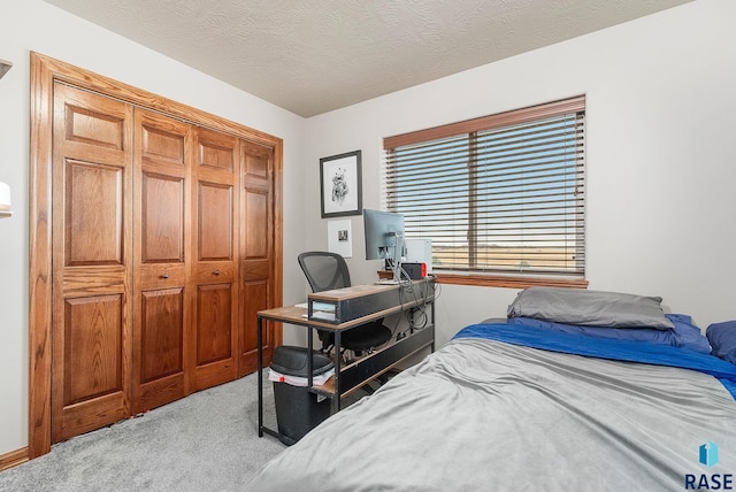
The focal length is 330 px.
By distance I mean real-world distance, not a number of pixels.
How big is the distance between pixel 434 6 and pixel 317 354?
2.27 metres

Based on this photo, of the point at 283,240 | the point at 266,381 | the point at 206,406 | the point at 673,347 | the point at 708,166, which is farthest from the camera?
the point at 283,240

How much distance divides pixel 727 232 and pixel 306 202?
3444 mm

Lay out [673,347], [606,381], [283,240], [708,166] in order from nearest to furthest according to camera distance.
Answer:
1. [606,381]
2. [673,347]
3. [708,166]
4. [283,240]

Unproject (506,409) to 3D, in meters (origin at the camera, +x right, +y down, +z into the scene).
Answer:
(0.42, 0.49, 1.00)

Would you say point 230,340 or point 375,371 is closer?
point 375,371

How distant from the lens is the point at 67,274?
2.10 metres

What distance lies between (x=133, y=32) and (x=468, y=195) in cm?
278

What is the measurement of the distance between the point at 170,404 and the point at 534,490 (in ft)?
9.13

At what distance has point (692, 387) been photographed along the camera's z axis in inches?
45.0

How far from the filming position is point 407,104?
123 inches

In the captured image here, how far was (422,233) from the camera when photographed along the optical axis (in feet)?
10.4

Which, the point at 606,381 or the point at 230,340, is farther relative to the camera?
the point at 230,340

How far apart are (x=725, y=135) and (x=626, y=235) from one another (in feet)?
2.45

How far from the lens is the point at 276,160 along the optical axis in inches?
138

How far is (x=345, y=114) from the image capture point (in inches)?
139

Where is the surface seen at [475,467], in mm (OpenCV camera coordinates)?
(241, 496, 743)

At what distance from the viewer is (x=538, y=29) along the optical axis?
7.45ft

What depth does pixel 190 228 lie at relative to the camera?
2756 mm

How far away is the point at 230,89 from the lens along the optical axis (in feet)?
10.1

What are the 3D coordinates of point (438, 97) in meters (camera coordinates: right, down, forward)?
(0.63, -1.33, 2.96)

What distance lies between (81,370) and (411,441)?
2.39 m
